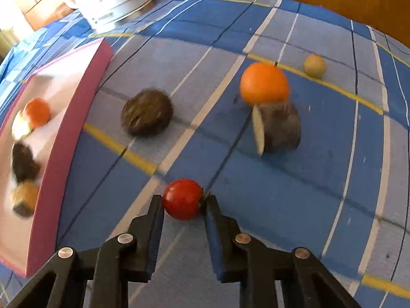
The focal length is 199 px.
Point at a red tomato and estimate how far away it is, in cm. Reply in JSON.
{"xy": [183, 199], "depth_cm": 11.0}
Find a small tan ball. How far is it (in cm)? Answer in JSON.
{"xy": [314, 66], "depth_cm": 15.0}
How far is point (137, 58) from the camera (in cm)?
23.1
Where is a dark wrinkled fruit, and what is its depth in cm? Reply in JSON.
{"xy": [146, 112], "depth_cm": 15.3}
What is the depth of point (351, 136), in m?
0.12
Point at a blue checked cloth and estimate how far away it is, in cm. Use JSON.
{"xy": [333, 213], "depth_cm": 10.4}
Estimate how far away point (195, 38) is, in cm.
22.6
